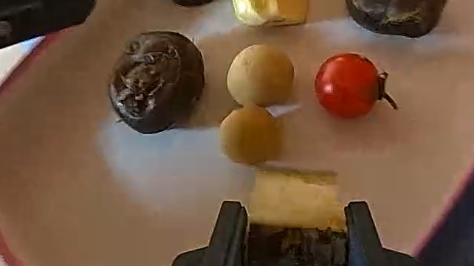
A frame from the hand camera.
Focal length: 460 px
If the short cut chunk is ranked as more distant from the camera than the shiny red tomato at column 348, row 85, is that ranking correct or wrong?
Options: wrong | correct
wrong
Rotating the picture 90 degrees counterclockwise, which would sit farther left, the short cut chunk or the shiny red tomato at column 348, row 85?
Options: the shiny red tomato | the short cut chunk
the shiny red tomato
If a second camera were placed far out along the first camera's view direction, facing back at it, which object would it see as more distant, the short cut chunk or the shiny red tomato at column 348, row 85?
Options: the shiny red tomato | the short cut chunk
the short cut chunk
